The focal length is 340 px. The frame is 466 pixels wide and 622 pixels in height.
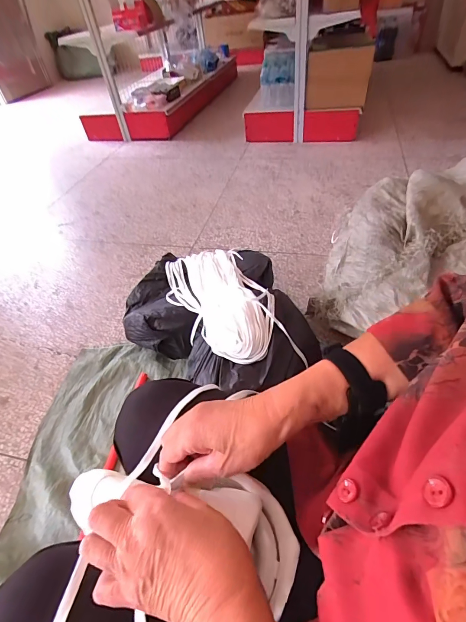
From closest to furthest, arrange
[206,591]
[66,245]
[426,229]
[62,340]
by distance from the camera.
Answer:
[206,591] → [426,229] → [62,340] → [66,245]

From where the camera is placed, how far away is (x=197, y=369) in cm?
82.1

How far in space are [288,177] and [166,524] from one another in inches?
82.80

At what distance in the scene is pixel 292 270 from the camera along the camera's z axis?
135.3 cm

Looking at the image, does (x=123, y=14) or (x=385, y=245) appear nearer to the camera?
(x=385, y=245)

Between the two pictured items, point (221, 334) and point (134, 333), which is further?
point (134, 333)

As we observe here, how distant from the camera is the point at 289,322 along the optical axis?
3.017ft

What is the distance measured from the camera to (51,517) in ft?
2.470

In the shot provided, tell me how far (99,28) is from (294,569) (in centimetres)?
294.1

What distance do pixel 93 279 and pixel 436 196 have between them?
1.247 metres

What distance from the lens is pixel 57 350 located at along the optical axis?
112.8cm

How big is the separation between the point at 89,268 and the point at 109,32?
177.0cm

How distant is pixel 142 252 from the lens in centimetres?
154.0

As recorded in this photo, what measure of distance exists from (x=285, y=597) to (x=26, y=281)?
5.047 feet

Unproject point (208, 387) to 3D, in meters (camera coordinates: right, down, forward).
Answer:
(-0.032, 0.098, 0.431)

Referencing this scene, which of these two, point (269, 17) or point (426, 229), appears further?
point (269, 17)

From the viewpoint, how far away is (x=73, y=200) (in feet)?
6.300

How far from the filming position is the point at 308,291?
124.7cm

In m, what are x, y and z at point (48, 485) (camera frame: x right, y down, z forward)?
(-0.440, 0.416, 0.800)

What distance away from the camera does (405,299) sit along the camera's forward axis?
795 mm

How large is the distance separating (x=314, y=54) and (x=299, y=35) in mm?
163

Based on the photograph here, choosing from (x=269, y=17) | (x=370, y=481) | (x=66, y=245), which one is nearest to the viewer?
(x=370, y=481)

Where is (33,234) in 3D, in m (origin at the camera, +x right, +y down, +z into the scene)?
(-1.063, -0.408, 1.790)
